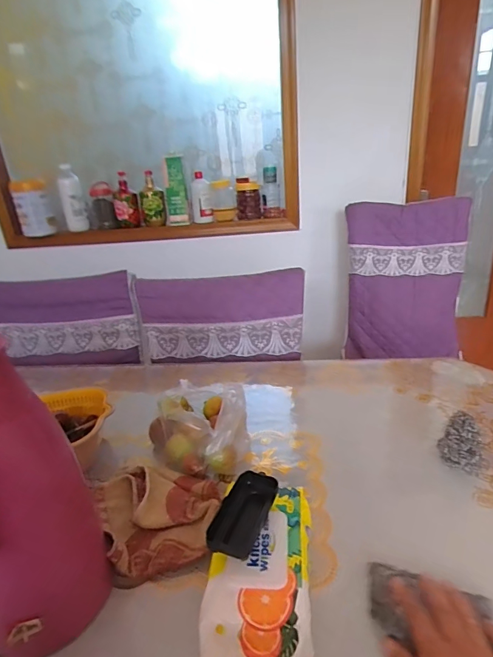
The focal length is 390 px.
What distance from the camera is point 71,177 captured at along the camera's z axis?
149.2 centimetres

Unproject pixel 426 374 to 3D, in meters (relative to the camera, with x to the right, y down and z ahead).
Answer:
(0.370, 0.094, 0.811)

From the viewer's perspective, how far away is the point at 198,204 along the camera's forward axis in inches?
56.19

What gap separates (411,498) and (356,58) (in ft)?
4.261

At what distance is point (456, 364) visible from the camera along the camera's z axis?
2.758 feet

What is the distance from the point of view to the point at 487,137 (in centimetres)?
140.2

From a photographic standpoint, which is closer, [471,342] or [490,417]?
[490,417]

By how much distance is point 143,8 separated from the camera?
51.07 inches

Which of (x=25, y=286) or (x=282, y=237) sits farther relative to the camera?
(x=282, y=237)

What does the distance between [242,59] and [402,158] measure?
67.2 cm

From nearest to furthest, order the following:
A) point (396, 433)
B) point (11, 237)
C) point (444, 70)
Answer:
point (396, 433)
point (444, 70)
point (11, 237)

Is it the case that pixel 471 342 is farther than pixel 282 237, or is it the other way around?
pixel 471 342

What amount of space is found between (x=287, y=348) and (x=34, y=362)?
656 mm

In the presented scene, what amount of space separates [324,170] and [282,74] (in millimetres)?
327

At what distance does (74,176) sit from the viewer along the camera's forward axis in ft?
4.896

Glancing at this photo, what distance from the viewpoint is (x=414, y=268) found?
132.2 centimetres

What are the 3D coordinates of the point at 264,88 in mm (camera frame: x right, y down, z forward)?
(63, -842, 1384)

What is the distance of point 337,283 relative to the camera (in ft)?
5.038

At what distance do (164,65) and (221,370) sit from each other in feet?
3.781

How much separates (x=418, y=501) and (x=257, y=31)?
4.977ft

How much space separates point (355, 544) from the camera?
47.7 cm

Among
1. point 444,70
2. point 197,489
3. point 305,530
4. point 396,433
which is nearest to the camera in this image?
point 305,530

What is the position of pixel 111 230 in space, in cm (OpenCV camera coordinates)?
(-51.2, -37.1, 149.5)
